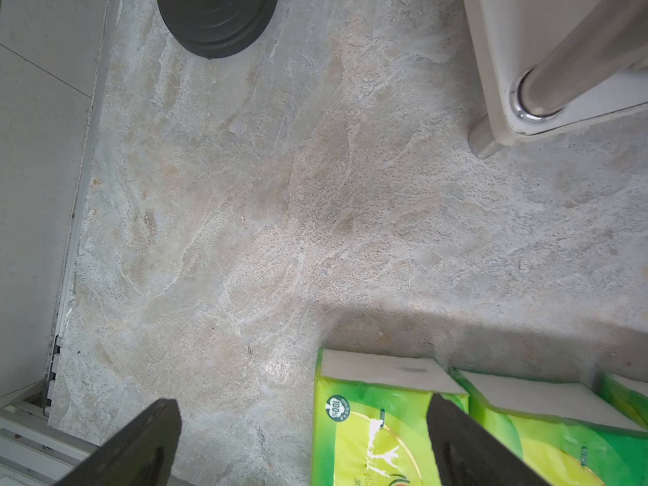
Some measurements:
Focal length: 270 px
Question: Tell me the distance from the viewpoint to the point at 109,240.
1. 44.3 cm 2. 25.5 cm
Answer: 2

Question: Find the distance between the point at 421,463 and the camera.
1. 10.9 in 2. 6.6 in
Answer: 2

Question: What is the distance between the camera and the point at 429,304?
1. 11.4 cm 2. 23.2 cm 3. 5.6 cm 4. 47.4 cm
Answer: 2

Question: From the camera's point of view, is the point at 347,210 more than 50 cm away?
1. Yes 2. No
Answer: 2

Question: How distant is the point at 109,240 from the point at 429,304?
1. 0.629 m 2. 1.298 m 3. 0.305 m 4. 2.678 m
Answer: 3

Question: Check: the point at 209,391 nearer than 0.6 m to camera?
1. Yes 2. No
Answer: 1

